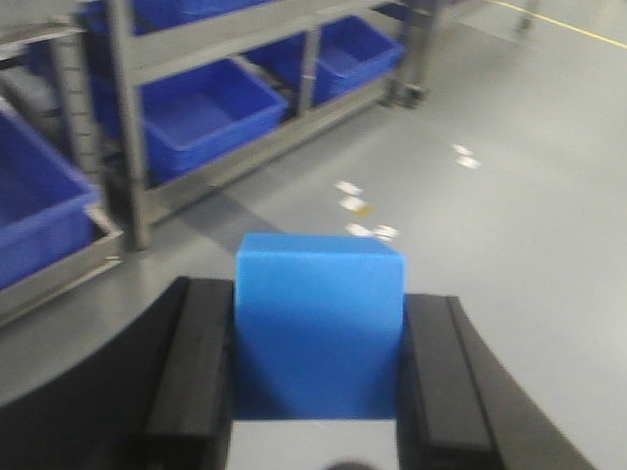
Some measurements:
| nearer to lens (the surface at (508, 205) / the blue block at (318, 321)) | the blue block at (318, 321) |
| nearer to lens (the surface at (15, 357) / the surface at (507, 388)) | the surface at (507, 388) |
| nearer to lens (the surface at (67, 403) / the surface at (526, 382)) | the surface at (67, 403) |
